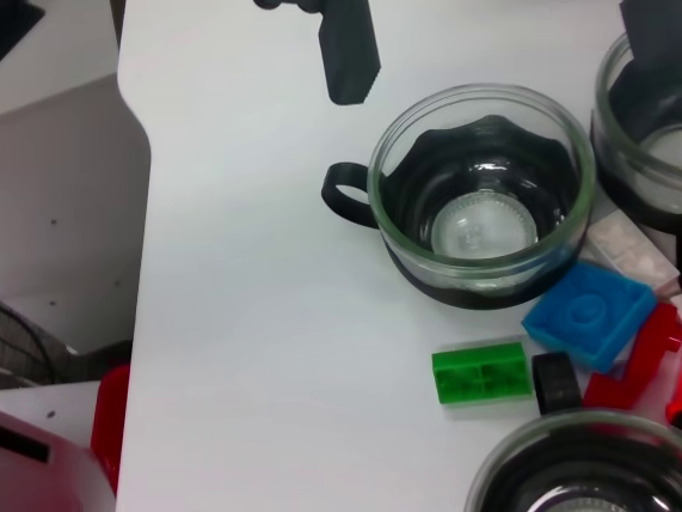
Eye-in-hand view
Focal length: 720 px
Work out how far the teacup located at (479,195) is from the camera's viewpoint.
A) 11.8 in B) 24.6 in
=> A) 11.8 in
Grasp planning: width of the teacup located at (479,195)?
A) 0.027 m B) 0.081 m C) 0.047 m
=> B) 0.081 m
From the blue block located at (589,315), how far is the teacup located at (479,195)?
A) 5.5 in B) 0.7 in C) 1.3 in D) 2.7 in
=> D) 2.7 in
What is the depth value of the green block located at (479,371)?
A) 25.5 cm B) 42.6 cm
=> A) 25.5 cm
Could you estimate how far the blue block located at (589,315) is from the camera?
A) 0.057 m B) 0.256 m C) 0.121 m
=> B) 0.256 m
